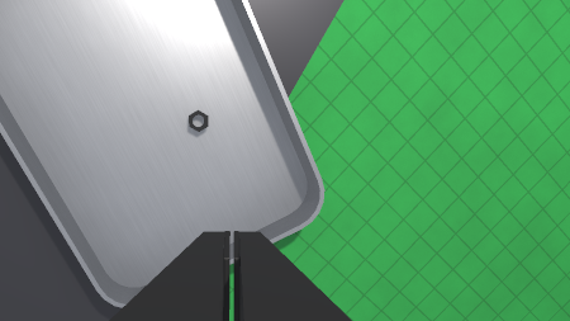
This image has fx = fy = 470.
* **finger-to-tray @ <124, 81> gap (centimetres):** 21.3
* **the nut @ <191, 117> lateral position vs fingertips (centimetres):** 2.8 left
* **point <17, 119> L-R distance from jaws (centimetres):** 14.3 left
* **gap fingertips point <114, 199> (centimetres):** 20.9
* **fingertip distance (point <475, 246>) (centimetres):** 31.9
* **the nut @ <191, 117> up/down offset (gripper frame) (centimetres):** 2.9 up
